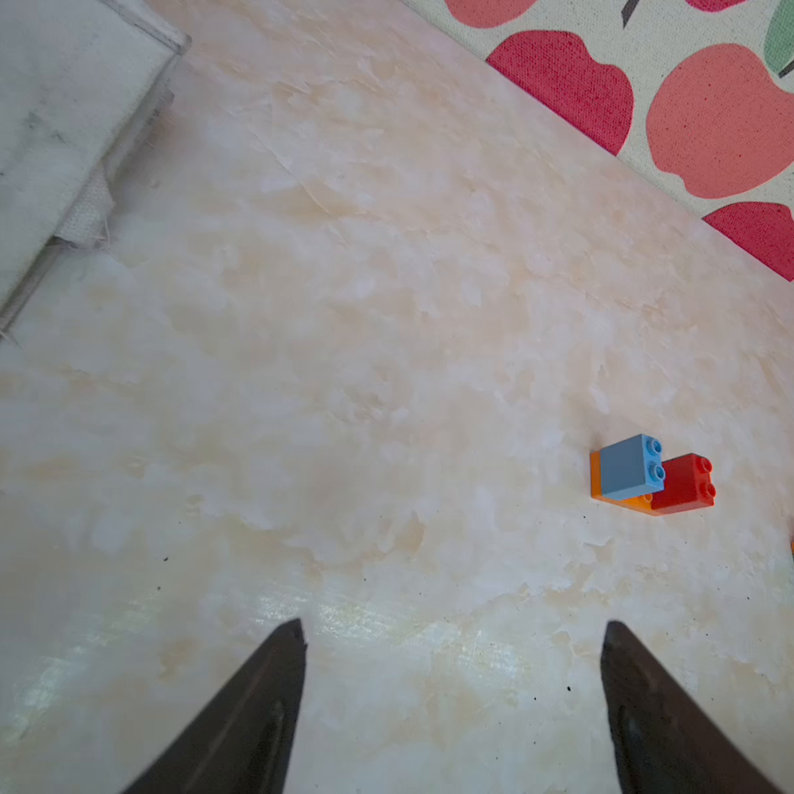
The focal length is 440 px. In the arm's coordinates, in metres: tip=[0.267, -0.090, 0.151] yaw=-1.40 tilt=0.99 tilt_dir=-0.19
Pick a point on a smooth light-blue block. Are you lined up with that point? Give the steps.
Smooth light-blue block: at (631, 472)
Going straight down, the gripper lands at: (312, 622)
Gap right in the image ~ 0.181 m
Gap up in the image ~ 0.077 m
Image right, in the arm's axes = (cos(yaw), sin(yaw)) = (cos(-1.40), sin(-1.40)) = (0.170, -0.985)
Image up, in the arm's axes = (-sin(yaw), cos(yaw)) = (0.985, 0.170)
Move = gap right * image right + gap up * image up = 0.181 * (0.170, -0.985) + 0.077 * (0.985, 0.170) = (0.107, -0.165) m
Target = tip + move = (0.267, -0.090) + (0.107, -0.165) = (0.374, -0.255) m
Distance to move = sqrt(0.107**2 + (-0.165)**2) = 0.197 m
Lined up (within 0.02 m)? 0.197 >= 0.02, so no
